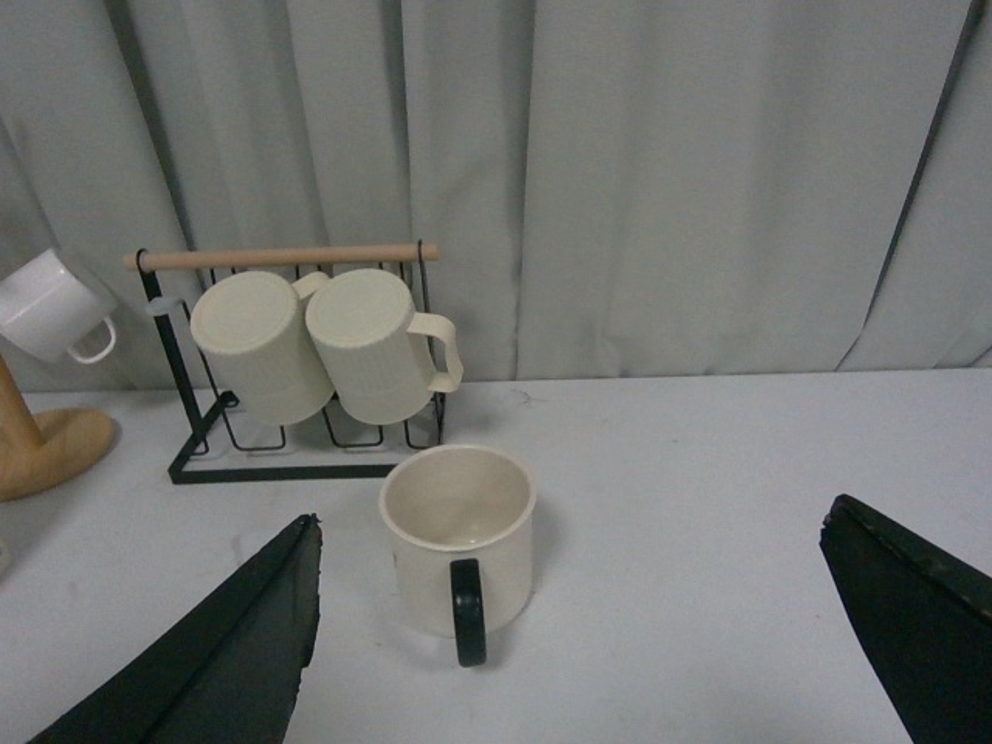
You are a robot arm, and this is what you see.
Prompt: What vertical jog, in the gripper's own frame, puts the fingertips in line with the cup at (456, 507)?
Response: 226 mm down

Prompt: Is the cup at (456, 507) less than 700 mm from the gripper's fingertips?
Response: yes

